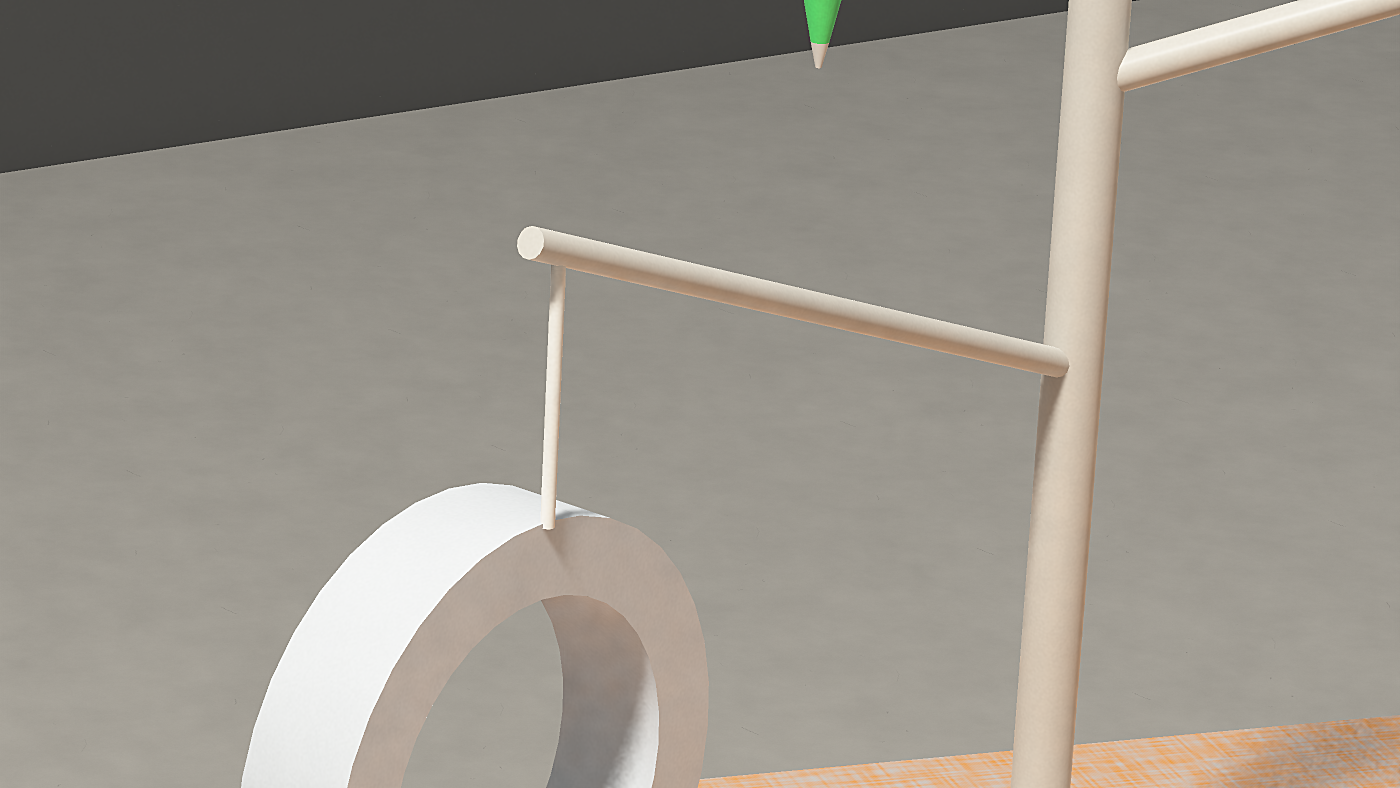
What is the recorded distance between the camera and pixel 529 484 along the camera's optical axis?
3.71m

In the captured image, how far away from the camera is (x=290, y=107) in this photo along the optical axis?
450.6 centimetres

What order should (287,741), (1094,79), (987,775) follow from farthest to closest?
(987,775), (1094,79), (287,741)

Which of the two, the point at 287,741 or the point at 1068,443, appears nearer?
the point at 287,741

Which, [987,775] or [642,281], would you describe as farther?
[987,775]

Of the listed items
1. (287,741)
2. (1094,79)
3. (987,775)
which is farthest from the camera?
(987,775)

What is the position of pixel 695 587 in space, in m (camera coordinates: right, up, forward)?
(-0.003, -0.129, 3.537)

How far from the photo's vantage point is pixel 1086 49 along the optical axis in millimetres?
1066

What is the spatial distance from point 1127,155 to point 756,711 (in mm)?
1332

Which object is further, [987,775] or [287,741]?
[987,775]

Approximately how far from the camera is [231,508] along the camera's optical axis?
3636mm

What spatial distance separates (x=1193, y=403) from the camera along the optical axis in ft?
12.95

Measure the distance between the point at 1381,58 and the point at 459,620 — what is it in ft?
13.20

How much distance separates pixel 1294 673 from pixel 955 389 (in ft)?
1.88

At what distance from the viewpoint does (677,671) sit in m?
1.01

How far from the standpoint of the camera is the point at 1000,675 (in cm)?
341.5

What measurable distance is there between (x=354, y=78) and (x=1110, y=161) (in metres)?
3.49

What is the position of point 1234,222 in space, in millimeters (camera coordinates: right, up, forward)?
(442, 142, 4391)

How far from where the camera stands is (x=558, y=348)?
3.142 ft

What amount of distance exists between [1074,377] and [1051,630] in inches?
2.20

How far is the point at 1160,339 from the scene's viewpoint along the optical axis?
4.09m

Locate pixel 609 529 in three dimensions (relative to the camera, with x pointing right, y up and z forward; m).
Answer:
(-0.017, -0.025, 0.985)
